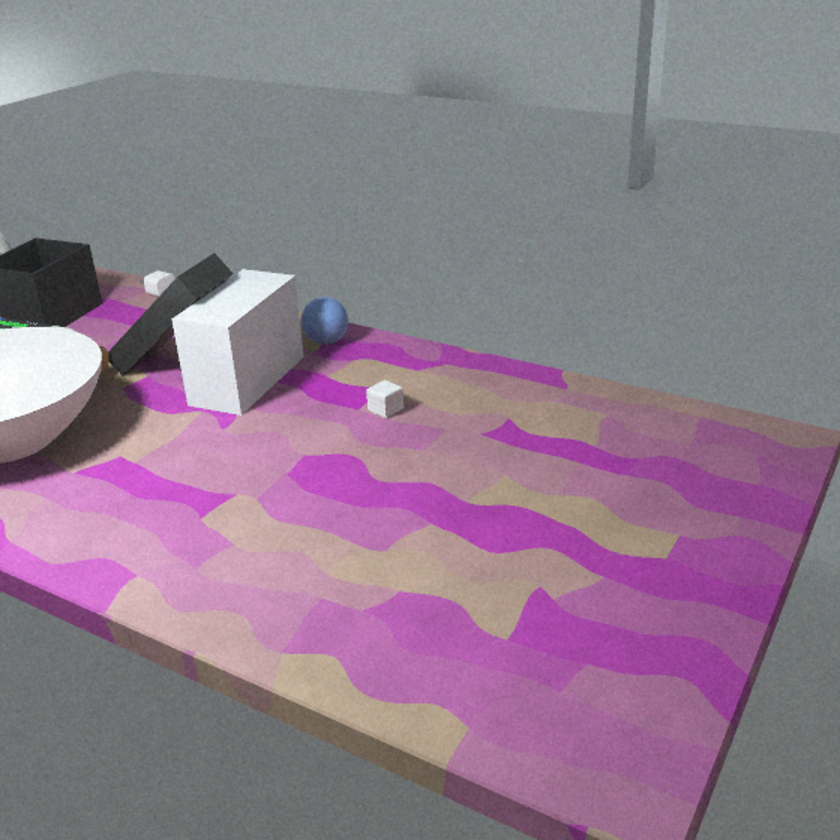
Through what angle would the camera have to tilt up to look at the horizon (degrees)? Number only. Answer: 31
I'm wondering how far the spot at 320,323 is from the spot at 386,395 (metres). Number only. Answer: 0.171
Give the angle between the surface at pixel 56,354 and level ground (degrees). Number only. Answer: 58
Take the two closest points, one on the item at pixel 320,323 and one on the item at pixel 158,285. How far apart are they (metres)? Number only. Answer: 0.244
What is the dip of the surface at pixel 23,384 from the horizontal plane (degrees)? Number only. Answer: 45
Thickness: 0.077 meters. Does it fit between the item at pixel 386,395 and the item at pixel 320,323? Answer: yes
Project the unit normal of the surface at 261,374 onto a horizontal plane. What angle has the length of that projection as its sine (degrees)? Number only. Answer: 90
